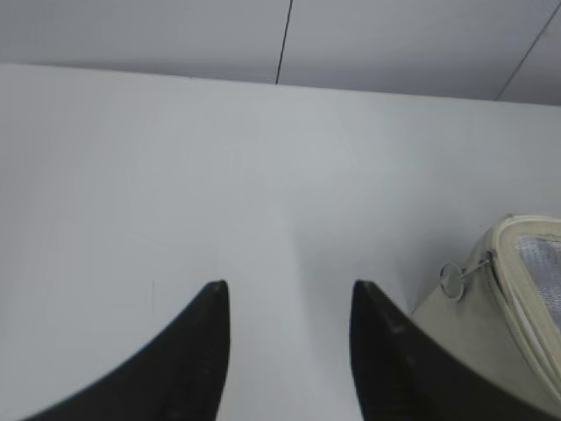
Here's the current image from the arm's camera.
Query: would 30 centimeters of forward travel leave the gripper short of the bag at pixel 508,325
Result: Nope
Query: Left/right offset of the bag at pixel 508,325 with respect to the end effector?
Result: Right: 13.9 centimeters
